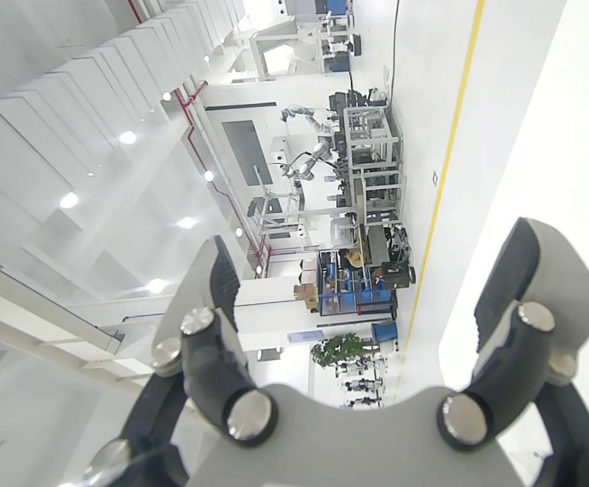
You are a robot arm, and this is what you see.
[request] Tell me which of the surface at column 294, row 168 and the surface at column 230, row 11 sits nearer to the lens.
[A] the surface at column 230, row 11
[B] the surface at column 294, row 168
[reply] B
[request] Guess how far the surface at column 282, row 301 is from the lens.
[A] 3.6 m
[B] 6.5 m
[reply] B
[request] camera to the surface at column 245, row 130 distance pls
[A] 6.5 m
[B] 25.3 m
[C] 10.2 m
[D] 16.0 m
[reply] A
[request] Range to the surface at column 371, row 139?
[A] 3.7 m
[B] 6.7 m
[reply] A
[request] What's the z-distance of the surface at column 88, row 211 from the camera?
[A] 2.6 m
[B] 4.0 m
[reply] B
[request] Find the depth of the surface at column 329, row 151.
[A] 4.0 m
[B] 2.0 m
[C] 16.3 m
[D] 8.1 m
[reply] A
